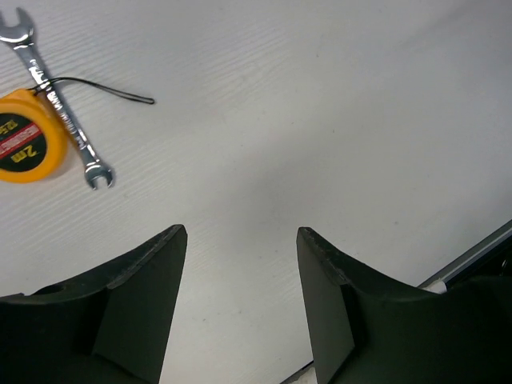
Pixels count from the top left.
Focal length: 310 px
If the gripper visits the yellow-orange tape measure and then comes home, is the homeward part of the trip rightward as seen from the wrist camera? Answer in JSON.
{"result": "yes"}

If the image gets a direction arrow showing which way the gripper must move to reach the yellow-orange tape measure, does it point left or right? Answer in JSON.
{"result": "left"}

